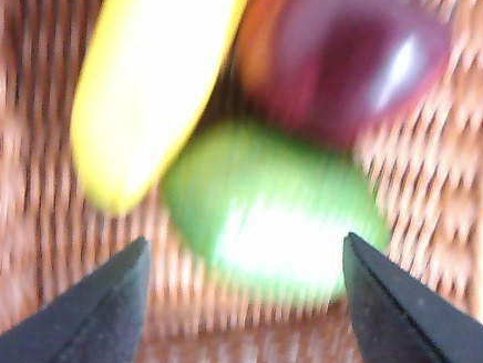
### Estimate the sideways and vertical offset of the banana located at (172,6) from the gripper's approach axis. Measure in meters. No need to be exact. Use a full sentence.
In the gripper's frame, pointing the fingers straight at the banana located at (172,6) calls for a shift of 0.02 m left and 0.05 m up.

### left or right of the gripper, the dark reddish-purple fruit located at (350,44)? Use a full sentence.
The dark reddish-purple fruit located at (350,44) is positioned to the gripper's right.

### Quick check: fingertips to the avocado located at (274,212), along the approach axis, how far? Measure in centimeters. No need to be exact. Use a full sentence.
Looking down the gripper's axis, the fingertips are behind the avocado located at (274,212) by 4 cm.

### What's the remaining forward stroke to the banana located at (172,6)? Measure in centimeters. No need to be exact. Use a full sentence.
The forward offset of the banana located at (172,6) from the gripper's fingertips along the approach axis is 4 cm.

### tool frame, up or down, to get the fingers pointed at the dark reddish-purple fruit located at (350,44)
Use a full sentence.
In the tool frame, pointing straight at the dark reddish-purple fruit located at (350,44) requires the gripper to move up.

